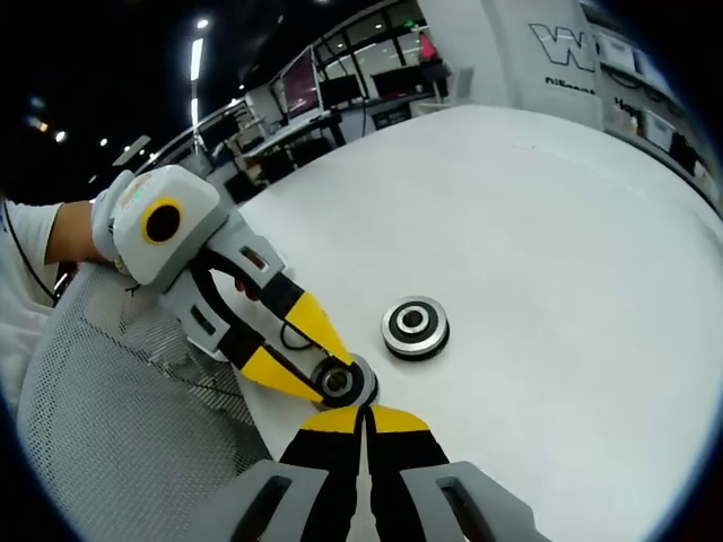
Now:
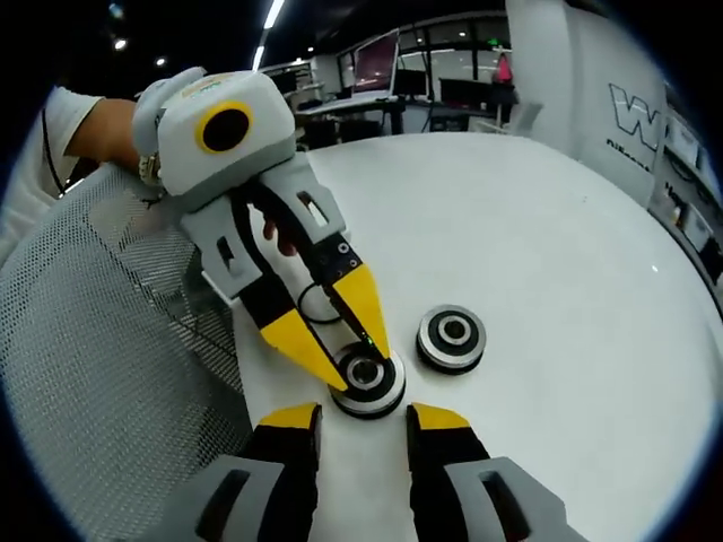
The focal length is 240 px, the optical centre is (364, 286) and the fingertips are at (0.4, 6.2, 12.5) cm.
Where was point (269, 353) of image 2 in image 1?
[261, 389]
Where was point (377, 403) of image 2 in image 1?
[354, 404]
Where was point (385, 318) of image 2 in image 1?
[339, 331]
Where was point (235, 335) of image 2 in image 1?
[238, 381]
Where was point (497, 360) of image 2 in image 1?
[465, 334]
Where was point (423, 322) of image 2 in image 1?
[383, 321]
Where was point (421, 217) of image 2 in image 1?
[371, 222]
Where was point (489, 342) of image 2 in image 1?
[455, 319]
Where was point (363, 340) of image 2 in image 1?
[328, 355]
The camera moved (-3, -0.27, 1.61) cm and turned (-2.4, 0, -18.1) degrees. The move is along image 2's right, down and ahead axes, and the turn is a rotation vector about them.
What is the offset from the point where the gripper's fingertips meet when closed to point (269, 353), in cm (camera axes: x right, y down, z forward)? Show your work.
Match in image 1: (261, 389)
Lens distortion: too large to triangulate
Depth: about 14.9 cm
Right of the camera: about -6.5 cm
Down from the camera: about 4.6 cm
Offset = (right, down, depth) - fingertips = (-6.5, 4.6, 14.9) - (0.4, 6.2, 12.5) = (-6.9, -1.6, 2.4) cm
Would the fingertips close on that exact spot? no
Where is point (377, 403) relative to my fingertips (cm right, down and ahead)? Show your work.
Match in image 1: (354, 404)
Lens distortion: too large to triangulate
Depth: about 10.9 cm
Right of the camera: about 0.7 cm
Down from the camera: about 5.8 cm
Offset = (right, down, depth) - fingertips = (0.7, 5.8, 10.9) - (0.4, 6.2, 12.5) = (0.3, -0.4, -1.6) cm
Would the fingertips close on that exact spot? yes
